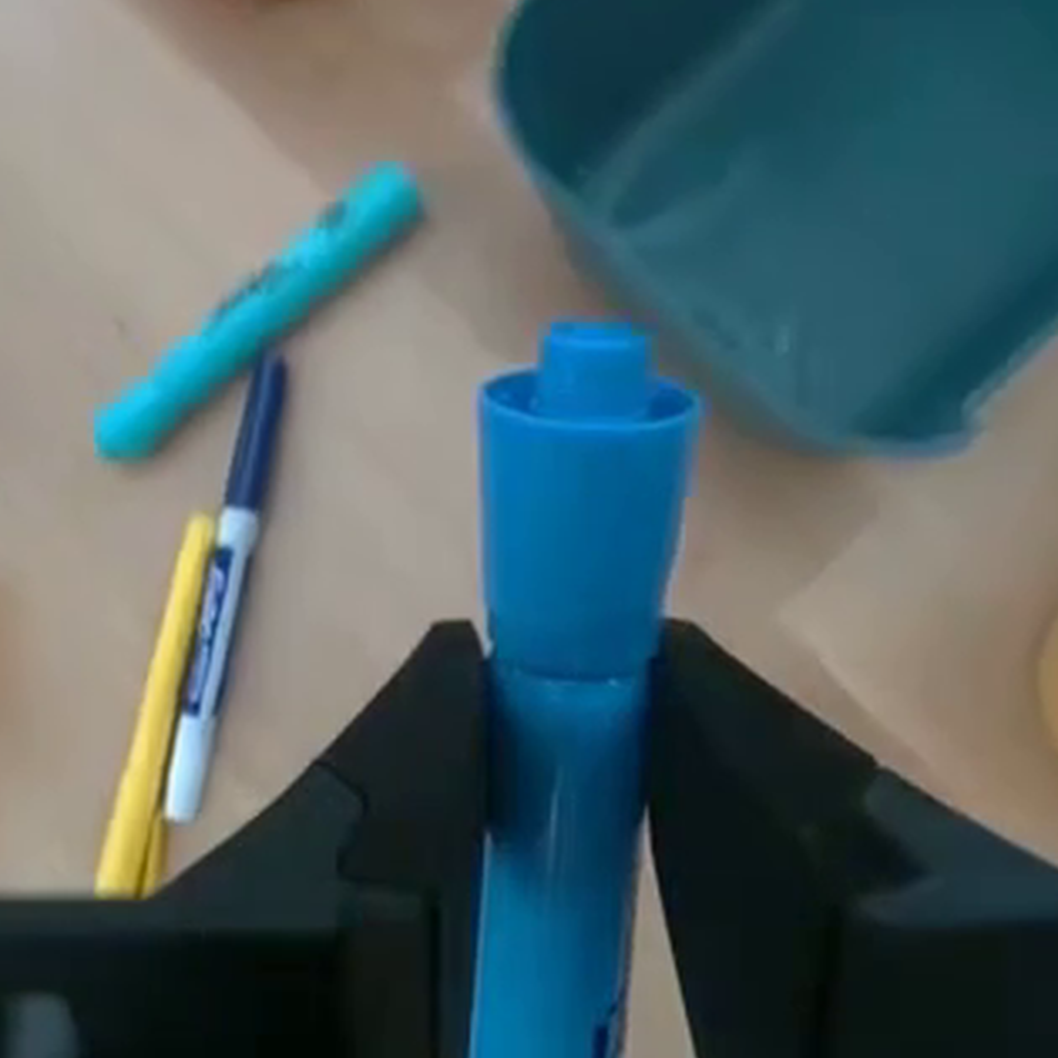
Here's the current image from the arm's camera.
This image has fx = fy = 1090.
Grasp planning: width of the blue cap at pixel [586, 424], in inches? 0.7 inches, roughly.
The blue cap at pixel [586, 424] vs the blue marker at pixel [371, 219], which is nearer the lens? the blue cap
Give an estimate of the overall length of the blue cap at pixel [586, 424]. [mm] Looks like 31 millimetres.
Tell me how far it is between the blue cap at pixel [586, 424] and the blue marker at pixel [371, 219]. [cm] Around 24.2 centimetres.
